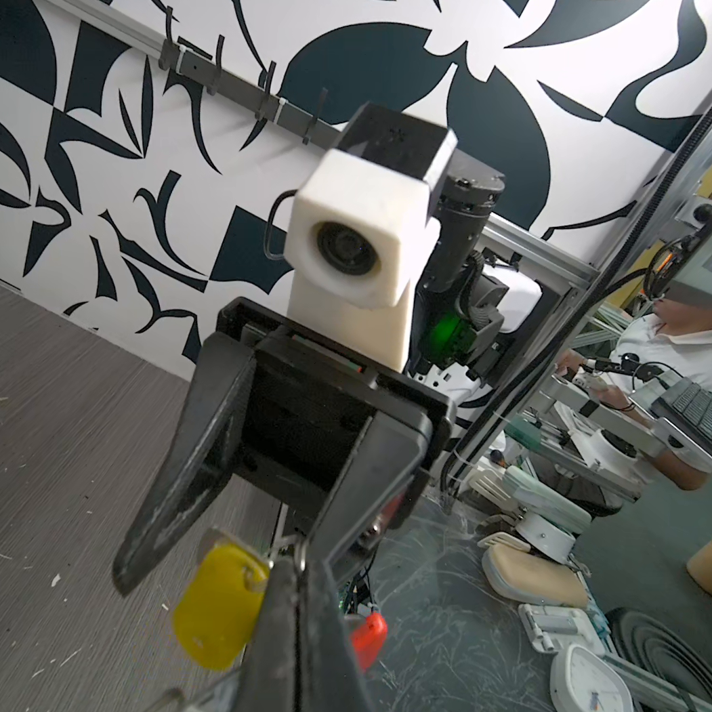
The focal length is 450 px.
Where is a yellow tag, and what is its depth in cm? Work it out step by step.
Location: (218, 608)
Edge pixels: (192, 658), (251, 553)
Size in the image = √((251 - 192)² + (658 - 553)²) = 120 px
True size ≈ 2.9 cm
Distance from the camera = focal length × true size / size in the image = 450 × 2.9 / 120 = 10.9 cm
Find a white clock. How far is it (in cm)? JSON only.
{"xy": [588, 690], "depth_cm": 58.8}
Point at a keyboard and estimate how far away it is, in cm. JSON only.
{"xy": [687, 405], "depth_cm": 59.9}
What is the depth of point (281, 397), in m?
0.176
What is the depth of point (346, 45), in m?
0.636
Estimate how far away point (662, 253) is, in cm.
48.7
